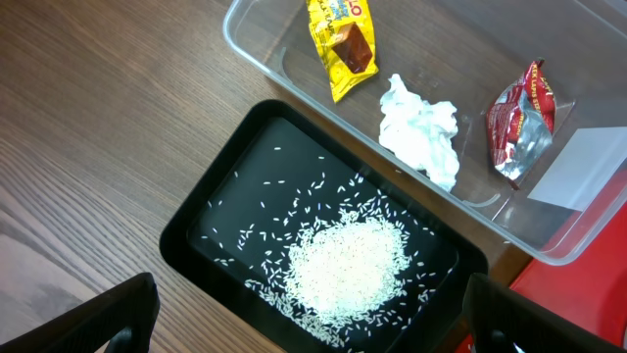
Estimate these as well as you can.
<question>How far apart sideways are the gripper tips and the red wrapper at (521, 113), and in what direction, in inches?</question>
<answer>right by 7.2 inches</answer>
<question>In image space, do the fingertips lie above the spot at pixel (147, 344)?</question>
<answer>yes</answer>
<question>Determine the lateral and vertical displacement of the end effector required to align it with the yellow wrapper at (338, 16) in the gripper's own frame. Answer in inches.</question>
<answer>right by 0.8 inches / up by 3.0 inches</answer>
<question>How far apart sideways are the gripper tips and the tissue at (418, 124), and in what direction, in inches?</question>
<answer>right by 3.8 inches</answer>
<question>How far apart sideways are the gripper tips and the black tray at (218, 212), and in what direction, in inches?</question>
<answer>left by 3.9 inches</answer>
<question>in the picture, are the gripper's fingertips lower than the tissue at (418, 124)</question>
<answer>yes</answer>
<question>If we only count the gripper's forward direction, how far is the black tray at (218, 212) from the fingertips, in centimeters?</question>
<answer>about 21.3 centimeters</answer>
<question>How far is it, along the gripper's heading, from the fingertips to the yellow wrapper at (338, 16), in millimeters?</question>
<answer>about 234 millimeters</answer>
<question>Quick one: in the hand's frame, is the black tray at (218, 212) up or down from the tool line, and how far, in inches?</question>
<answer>down by 4.3 inches</answer>
